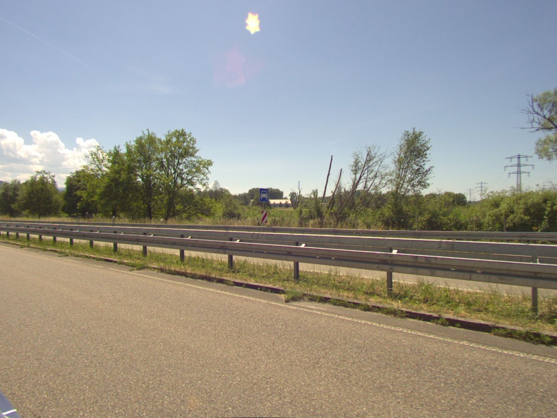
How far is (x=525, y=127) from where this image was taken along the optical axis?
24.4 m

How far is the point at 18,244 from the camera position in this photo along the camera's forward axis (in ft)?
55.0

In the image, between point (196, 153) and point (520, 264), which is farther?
point (196, 153)

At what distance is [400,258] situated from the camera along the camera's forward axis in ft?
18.9

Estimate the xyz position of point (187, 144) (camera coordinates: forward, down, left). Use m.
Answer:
(46.85, -8.54, 12.42)

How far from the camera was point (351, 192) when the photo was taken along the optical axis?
103ft

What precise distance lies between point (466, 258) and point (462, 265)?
136 millimetres

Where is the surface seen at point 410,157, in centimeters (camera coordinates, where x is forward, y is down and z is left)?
(2757, -389, -1015)

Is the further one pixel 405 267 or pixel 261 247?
pixel 261 247

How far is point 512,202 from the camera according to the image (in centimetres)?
2355

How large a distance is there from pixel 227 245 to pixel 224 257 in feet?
5.71

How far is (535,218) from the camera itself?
885 inches

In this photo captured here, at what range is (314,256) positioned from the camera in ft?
22.1

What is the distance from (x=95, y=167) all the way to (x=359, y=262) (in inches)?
2250

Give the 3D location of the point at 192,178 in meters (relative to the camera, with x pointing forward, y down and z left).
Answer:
(47.24, -4.07, 11.90)

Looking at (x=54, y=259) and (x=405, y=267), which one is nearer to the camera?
(x=405, y=267)

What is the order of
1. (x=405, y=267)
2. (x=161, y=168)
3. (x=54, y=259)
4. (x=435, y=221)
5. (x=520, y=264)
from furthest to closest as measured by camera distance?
(x=161, y=168) > (x=435, y=221) > (x=54, y=259) > (x=405, y=267) > (x=520, y=264)

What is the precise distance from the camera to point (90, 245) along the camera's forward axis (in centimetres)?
1500

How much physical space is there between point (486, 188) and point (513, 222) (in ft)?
45.4

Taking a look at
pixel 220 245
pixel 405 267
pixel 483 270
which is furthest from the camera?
pixel 220 245

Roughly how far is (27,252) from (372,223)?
22.5m

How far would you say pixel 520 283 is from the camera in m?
4.84

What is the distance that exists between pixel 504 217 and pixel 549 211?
224cm
